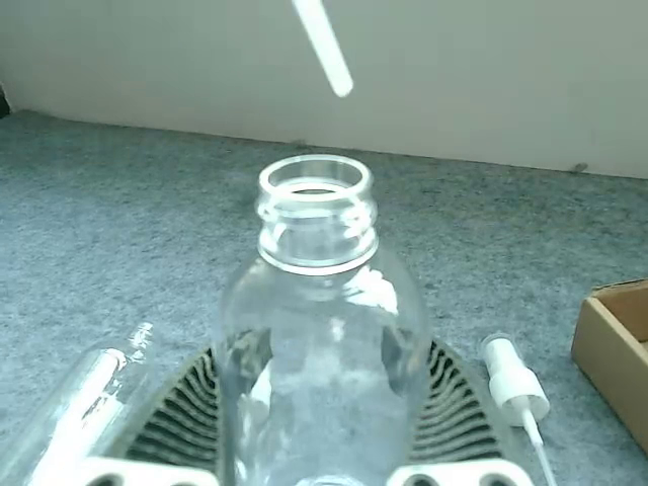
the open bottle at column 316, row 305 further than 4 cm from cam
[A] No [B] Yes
B
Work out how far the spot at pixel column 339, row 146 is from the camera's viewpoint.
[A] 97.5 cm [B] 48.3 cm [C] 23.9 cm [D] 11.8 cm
B
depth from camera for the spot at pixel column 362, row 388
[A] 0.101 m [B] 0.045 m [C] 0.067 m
A
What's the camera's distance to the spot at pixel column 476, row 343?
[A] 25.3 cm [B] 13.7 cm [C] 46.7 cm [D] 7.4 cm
A
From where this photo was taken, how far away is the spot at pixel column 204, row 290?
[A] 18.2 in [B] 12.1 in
B
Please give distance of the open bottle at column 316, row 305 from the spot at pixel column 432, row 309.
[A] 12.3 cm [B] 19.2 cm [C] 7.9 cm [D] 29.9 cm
B
